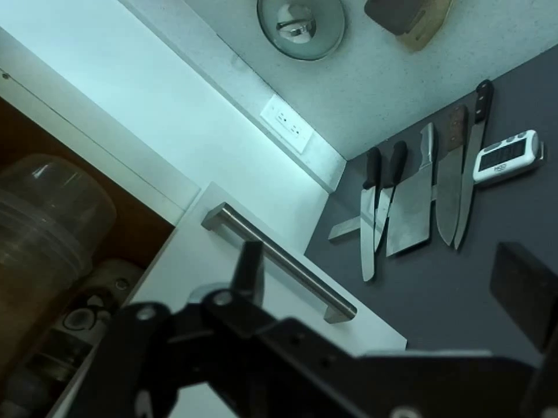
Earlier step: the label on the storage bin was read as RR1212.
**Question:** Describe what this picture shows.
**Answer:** A tilted view of a kitchen shows an open white cabinet beside a dark grey surface with several knives on it.

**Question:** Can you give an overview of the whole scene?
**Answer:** This is a kitchen seen at an angle, with a white cabinet door standing open and containers visible inside the dark cabinet. Knives and a small white device with a screen are on a dark grey surface, and a glass lid is near the top on a pale speckled surface. Black gripper parts fill much of the bottom edge.

**Question:** Of the lid at <301, 29> and the white cabinet door at <193, 255>, is the latter farther from the camera?
**Answer:** No

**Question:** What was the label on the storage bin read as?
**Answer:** RR1212

**Question:** Between the spot at <157, 76> and the timer at <506, 156>, what's closest to the camera?
**Answer:** The timer at <506, 156>

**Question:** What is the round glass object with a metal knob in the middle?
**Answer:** It is a glass pot lid.

